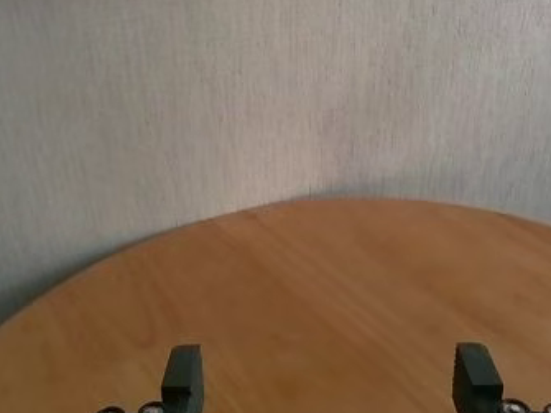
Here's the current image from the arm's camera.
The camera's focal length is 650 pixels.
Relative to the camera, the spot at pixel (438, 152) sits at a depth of 62.4 cm.
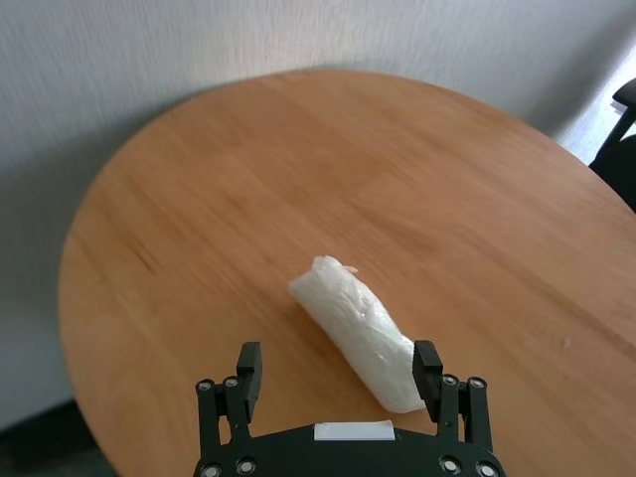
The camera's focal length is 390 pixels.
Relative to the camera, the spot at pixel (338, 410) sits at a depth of 27.8 cm.
